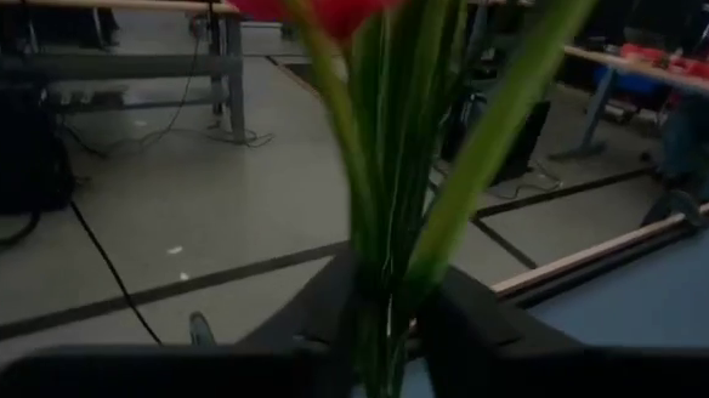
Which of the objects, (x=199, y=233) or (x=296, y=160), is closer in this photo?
(x=199, y=233)

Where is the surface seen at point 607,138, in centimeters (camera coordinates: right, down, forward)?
(242.5, -57.5, 374.6)

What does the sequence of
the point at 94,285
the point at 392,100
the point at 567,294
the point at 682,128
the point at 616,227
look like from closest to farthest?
1. the point at 392,100
2. the point at 567,294
3. the point at 94,285
4. the point at 616,227
5. the point at 682,128

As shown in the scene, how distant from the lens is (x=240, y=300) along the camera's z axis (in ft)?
4.98

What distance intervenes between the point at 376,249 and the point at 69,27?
2615mm

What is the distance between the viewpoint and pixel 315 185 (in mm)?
2331

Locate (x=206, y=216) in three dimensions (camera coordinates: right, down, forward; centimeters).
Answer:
(-73.4, 8.8, 194.6)

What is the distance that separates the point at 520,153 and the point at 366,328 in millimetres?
2720

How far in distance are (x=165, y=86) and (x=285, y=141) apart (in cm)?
93.6

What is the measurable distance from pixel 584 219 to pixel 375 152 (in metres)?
2.67

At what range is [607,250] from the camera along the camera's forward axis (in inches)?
20.19

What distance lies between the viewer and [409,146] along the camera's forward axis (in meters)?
0.09

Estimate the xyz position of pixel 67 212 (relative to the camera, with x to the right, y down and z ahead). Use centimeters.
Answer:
(-136.2, 6.7, 184.0)

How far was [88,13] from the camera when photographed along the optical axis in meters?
2.05

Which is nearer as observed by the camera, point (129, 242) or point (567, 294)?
point (567, 294)

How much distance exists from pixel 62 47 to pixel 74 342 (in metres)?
1.64

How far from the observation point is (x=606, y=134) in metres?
3.86

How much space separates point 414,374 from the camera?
1.087 ft

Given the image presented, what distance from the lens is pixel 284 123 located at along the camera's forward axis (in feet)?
10.19

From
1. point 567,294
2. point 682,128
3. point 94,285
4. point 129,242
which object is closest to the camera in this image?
point 567,294

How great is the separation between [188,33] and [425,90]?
2.87m

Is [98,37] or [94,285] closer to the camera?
[94,285]

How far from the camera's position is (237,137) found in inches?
109.09
